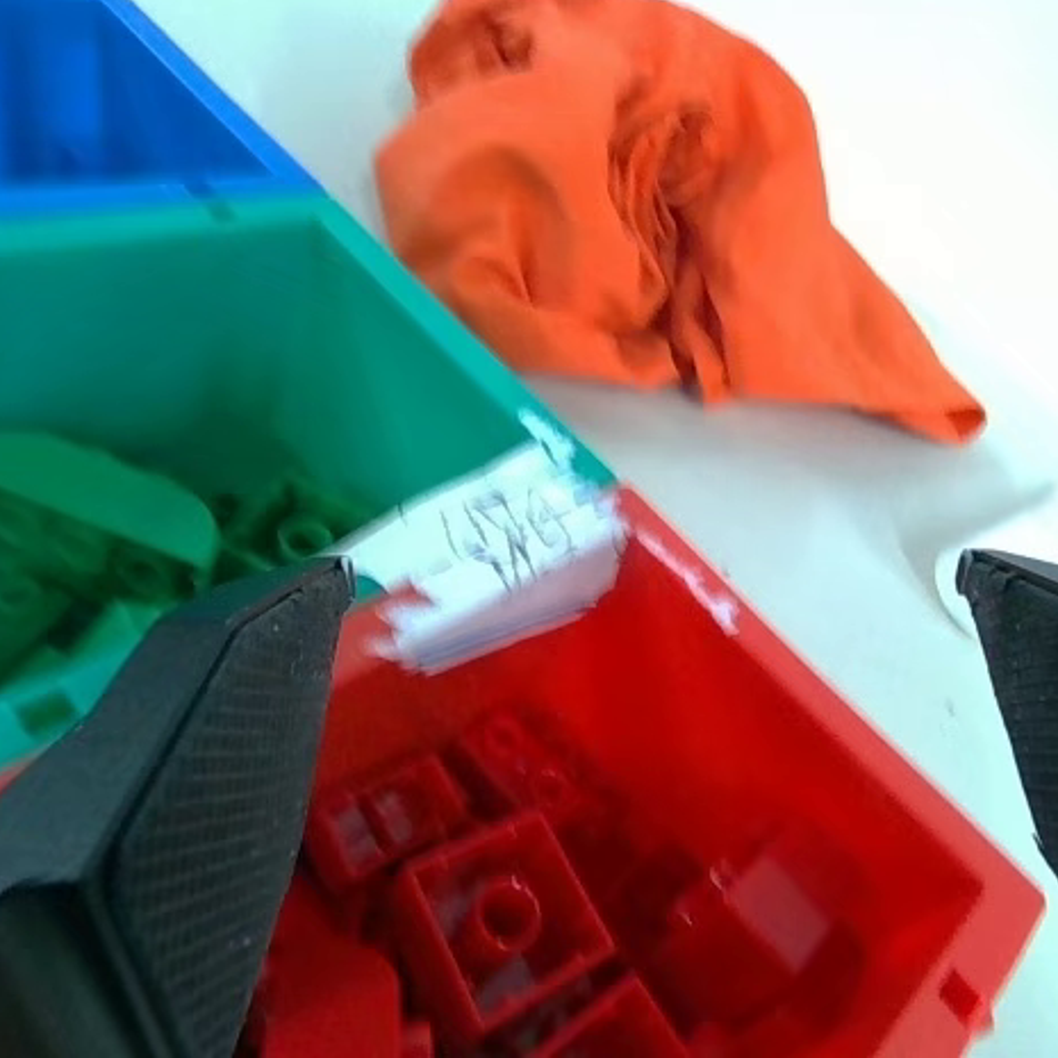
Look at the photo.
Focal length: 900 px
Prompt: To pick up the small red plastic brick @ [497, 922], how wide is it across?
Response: Around 3.3 centimeters

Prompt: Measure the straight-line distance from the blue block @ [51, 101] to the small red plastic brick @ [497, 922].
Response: Around 27.5 centimeters

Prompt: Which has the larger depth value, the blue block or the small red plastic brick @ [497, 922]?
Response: The blue block

